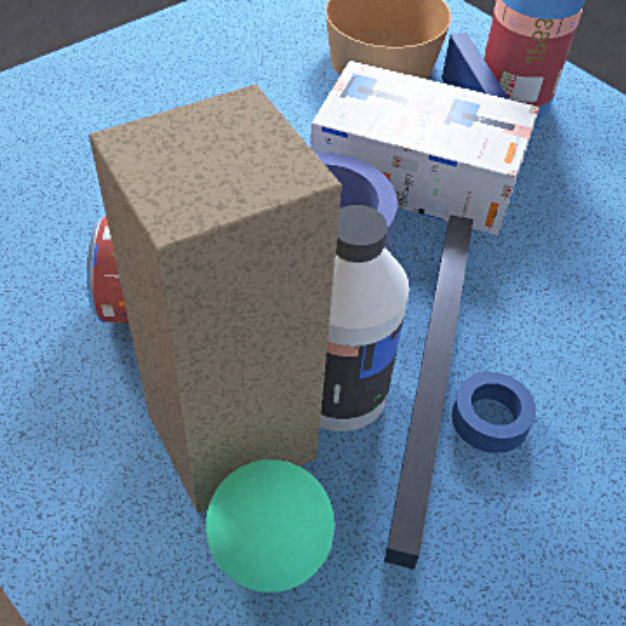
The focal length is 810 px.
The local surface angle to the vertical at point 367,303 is 33 deg.
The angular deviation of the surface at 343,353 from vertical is 0 deg.
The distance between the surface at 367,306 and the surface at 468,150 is 0.227 m.
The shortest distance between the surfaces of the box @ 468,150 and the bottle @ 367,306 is 0.151 m.
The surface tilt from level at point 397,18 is 80 deg.
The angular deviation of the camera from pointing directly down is 39 deg.
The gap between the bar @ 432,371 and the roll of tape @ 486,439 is 0.007 m.
